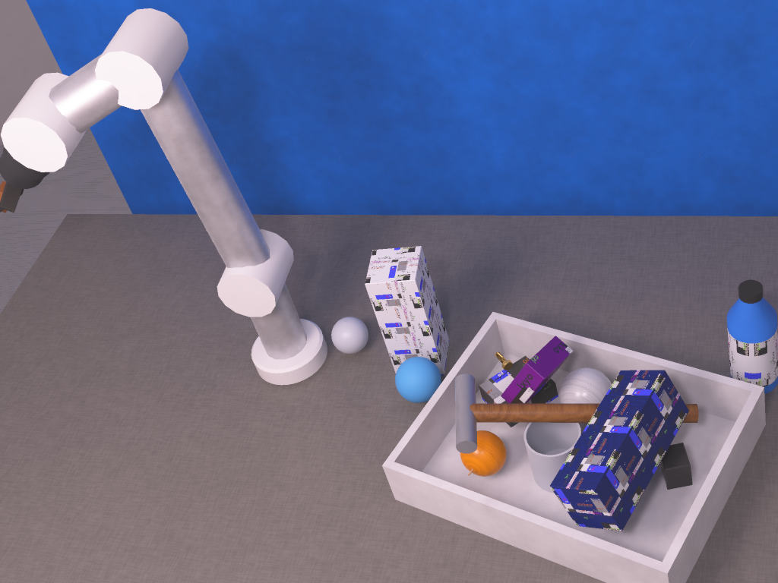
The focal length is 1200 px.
Q: I'm checking: the block at <676, 467> further than 3 ft from the camera? Return JSON.
A: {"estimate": true}
Q: Report the depth value at the surface at <410, 153>. (in feet) Return JSON.
A: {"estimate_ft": 7.2}
Q: Depth-wise, which is further back, the surface at <85, 373> or the bottle at <753, 338>? Return JSON.
A: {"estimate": "surface at <85, 373>"}
